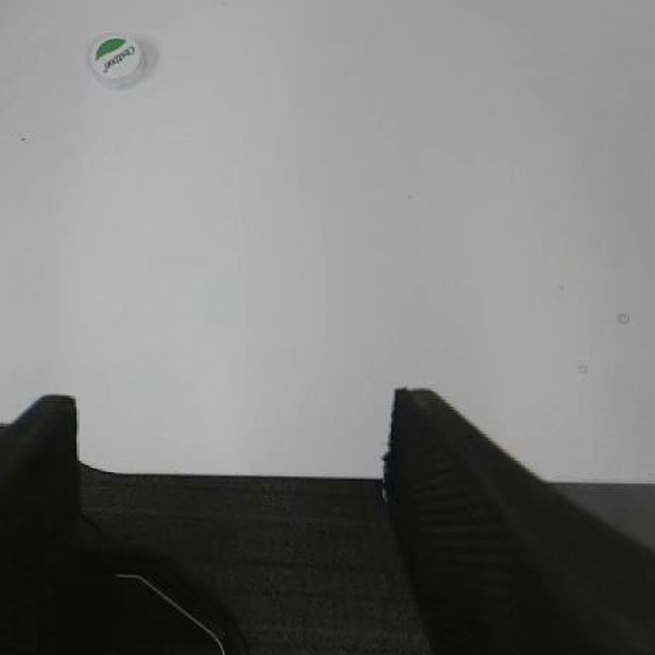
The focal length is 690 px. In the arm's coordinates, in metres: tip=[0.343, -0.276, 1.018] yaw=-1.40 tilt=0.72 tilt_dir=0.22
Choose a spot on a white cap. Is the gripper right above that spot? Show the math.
White cap: at (116, 56)
Going straight down, the gripper lands at: (250, 501)
Offset right in the image: about -0.075 m
Offset up in the image: about 0.257 m
Image right, in the arm's axes = (cos(yaw), sin(yaw)) = (cos(-1.40), sin(-1.40)) = (0.170, -0.985)
Image up, in the arm's axes = (-sin(yaw), cos(yaw)) = (0.985, 0.170)
Move = offset right * image right + offset up * image up = -0.075 * (0.170, -0.985) + 0.257 * (0.985, 0.170) = (0.240, 0.118) m
Target = tip + move = (0.343, -0.276) + (0.240, 0.118) = (0.583, -0.158) m
Distance to move = sqrt(0.240^2 + 0.118^2) = 0.267 m
Lined up (within 0.02 m)? 0.267 >= 0.02, so no
